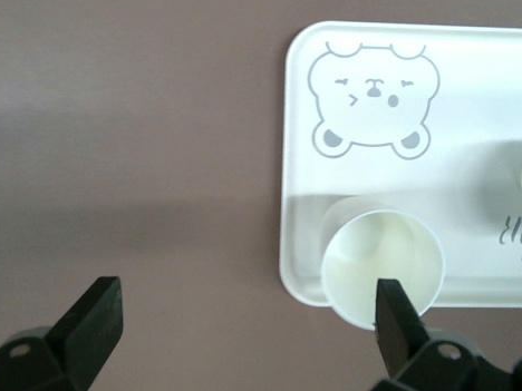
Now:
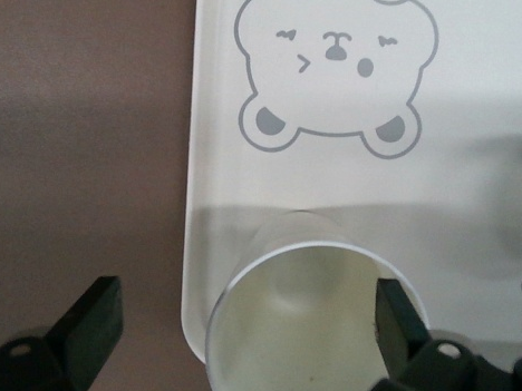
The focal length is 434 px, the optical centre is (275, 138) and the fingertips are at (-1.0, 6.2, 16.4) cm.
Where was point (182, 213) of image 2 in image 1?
[278, 200]
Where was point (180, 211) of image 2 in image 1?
[276, 199]
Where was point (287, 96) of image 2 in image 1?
[343, 121]
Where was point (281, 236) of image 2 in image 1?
[345, 214]
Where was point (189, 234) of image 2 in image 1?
[284, 214]
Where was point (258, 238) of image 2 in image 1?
[328, 216]
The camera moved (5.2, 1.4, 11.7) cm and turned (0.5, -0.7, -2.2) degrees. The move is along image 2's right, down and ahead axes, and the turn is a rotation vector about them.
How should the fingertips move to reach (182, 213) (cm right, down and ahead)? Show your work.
Match in image 1: (278, 200)
Lens distortion: small
With the camera's turn undone = (278, 200) rotated by (-0.5, 0.7, 2.2) degrees = (281, 204)
Disparity in x = 281 - 182 = 99 px
Pixels from centre = 281 - 275 = 6 px
Depth = (focal length * move right - pixels from centre * move ahead) / disparity = (434 * 5.2 - 6 * 11.7) / 99 = (2256.8 - 70.2) / 99 = 2186.6 / 99 = 22.1 cm
Right of the camera = (x - centre x) * depth / focal length = (182 - 275) * 22.1 / 434 = -4.7 cm
Down from the camera = (y - centre y) * depth / focal length = (213 - 138) * 22.1 / 434 = 3.8 cm
Offset = (right, down, depth) - fingertips = (-4.7, 3.8, 22.1) - (-1.0, 6.2, 16.4) = (-3.7, -2.4, 5.7) cm
Between the fingers? no
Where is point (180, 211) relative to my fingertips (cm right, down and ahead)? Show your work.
Match in image 1: (276, 199)
Lens distortion: small
With the camera's turn undone = (276, 199) rotated by (-0.5, 0.7, 2.2) degrees = (279, 203)
Disparity in x = 279 - 180 = 99 px
Pixels from centre = 279 - 275 = 4 px
Depth = (focal length * move right - pixels from centre * move ahead) / disparity = (434 * 5.2 - 4 * 11.7) / 99 = (2256.8 - 46.8) / 99 = 2210 / 99 = 22.3 cm
Right of the camera = (x - centre x) * depth / focal length = (180 - 275) * 22.3 / 434 = -4.9 cm
Down from the camera = (y - centre y) * depth / focal length = (211 - 138) * 22.3 / 434 = 3.8 cm
Offset = (right, down, depth) - fingertips = (-4.9, 3.8, 22.3) - (-1.0, 6.2, 16.4) = (-3.9, -2.4, 5.9) cm
Between the fingers? no
